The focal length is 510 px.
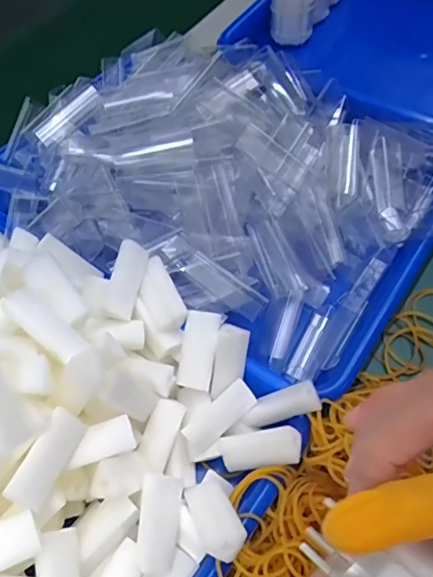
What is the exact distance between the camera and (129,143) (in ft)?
1.235

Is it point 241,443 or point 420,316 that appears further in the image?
point 420,316

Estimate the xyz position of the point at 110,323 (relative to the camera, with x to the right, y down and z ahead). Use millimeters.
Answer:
(-62, 20, 297)

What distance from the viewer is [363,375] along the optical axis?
0.338m

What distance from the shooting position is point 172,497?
25.6 cm

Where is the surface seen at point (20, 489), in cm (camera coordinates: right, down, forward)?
(-8.8, 9.0, 22.0)

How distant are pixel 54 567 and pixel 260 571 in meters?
0.100

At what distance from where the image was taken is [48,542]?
234 millimetres

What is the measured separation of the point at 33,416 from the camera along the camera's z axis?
0.750 ft

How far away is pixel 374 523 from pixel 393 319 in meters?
0.247

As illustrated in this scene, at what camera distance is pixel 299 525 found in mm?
257

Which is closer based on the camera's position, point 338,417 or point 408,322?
point 338,417

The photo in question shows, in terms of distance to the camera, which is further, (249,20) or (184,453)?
(249,20)

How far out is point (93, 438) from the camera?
0.253m

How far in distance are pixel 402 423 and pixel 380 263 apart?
25.3 cm

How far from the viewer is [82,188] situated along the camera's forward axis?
37.9cm

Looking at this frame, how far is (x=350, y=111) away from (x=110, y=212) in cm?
20.9

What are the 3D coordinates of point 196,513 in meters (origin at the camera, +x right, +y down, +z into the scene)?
(-0.010, 0.113, 0.249)

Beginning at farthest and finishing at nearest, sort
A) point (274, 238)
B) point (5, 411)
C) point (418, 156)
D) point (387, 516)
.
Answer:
point (418, 156) → point (274, 238) → point (5, 411) → point (387, 516)

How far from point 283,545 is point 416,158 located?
0.315 m

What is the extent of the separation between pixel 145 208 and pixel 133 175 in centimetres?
2.4

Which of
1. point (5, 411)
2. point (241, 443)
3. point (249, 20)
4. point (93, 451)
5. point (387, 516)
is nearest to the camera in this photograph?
point (387, 516)

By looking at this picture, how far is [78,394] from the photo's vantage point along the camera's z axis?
24.3 cm
